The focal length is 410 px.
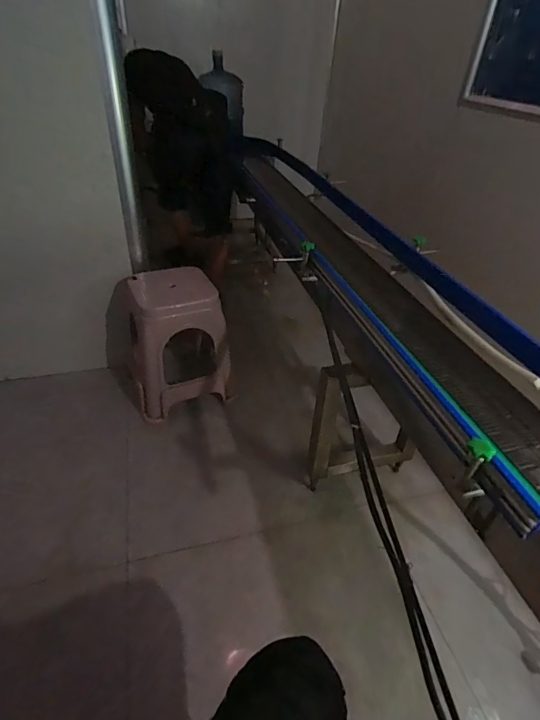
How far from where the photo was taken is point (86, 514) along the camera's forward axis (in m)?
1.247

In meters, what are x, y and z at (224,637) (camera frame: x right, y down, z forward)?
(-0.113, 0.690, 1.020)

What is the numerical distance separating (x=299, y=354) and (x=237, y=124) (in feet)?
4.183

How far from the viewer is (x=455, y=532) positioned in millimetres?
1296

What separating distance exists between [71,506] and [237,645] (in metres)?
0.636

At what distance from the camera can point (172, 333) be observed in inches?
56.11

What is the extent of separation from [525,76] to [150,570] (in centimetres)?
283.9

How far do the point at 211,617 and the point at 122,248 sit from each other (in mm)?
1346

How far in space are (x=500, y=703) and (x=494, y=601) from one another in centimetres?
22.6

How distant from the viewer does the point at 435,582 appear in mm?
1192

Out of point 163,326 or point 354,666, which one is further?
point 163,326

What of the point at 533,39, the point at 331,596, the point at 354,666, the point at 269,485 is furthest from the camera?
the point at 533,39

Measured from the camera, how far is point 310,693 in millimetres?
556

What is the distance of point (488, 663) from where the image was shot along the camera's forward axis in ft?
3.444

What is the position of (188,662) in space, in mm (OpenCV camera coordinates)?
(-193, 716, 972)

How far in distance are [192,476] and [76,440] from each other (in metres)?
0.427

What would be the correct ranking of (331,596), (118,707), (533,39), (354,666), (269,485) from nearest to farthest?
(118,707), (354,666), (331,596), (269,485), (533,39)

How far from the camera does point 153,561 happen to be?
1.135 meters

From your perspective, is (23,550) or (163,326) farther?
(163,326)

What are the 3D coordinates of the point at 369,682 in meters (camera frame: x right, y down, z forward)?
(0.237, 0.766, 0.976)

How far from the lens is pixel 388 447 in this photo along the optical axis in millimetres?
1453

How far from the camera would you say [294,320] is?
220.5cm

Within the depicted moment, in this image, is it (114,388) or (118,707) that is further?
(114,388)
